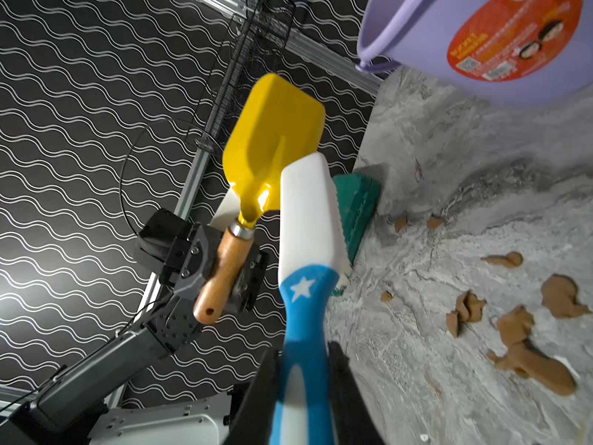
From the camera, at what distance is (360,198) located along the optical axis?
18.90 inches

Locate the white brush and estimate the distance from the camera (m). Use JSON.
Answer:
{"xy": [304, 208], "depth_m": 0.144}

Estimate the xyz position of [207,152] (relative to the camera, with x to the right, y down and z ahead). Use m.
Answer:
(-0.228, -0.168, 0.644)

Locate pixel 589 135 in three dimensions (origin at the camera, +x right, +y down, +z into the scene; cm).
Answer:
(23.8, -6.6, 19.4)

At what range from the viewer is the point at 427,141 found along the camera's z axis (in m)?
0.40

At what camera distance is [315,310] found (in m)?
0.10

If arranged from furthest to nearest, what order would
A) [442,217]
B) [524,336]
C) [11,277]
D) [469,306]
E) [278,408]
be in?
[11,277] > [442,217] > [469,306] > [524,336] > [278,408]

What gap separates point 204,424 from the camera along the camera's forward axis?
37.3 centimetres

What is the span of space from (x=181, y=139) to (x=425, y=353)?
2.200 feet

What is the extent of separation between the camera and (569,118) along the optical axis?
211 mm

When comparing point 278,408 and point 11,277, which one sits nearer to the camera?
point 278,408

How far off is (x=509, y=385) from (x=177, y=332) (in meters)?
0.34

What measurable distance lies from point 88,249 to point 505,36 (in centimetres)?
80.7

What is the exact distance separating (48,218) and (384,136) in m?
0.79

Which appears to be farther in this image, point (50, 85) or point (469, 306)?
point (50, 85)

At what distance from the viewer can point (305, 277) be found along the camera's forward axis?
114mm

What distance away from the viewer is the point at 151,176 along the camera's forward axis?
0.64 metres

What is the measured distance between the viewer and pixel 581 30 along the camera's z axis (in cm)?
17.0
